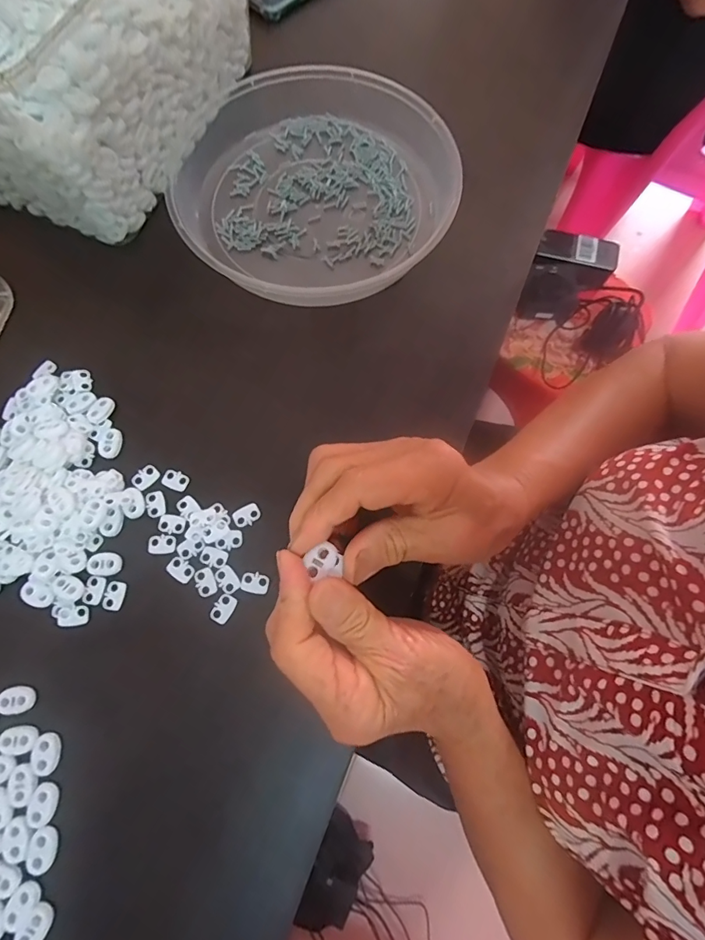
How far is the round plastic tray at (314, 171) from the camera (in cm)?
37.6
